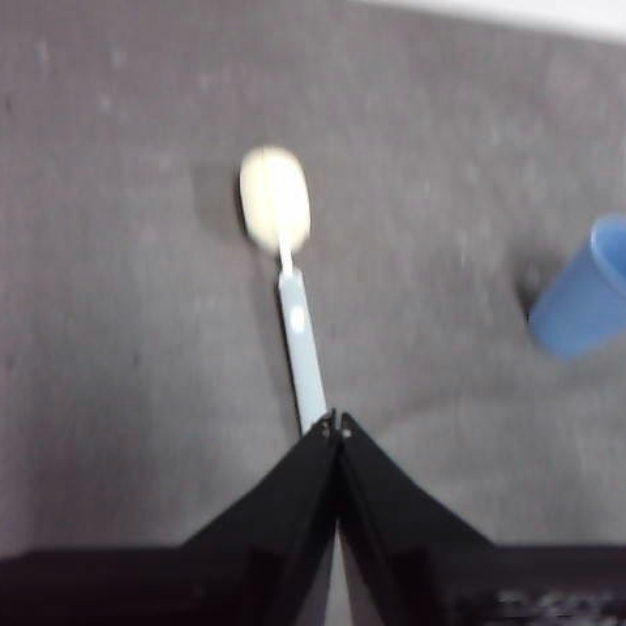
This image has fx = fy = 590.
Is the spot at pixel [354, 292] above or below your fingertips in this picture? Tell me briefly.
The spot at pixel [354, 292] appears above the fingertips in the picture.
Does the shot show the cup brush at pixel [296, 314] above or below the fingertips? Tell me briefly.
In the shot, the cup brush at pixel [296, 314] is above the fingertips.
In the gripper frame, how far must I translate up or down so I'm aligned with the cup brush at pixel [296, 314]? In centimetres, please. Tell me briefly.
It's 8.1 centimetres down in the gripper's frame.
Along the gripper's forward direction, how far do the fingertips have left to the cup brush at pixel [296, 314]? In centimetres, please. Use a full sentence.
In the gripper's forward direction, the gap from the tips to the cup brush at pixel [296, 314] measures 29.2 centimetres.
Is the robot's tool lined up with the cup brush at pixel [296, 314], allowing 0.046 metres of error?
Nope
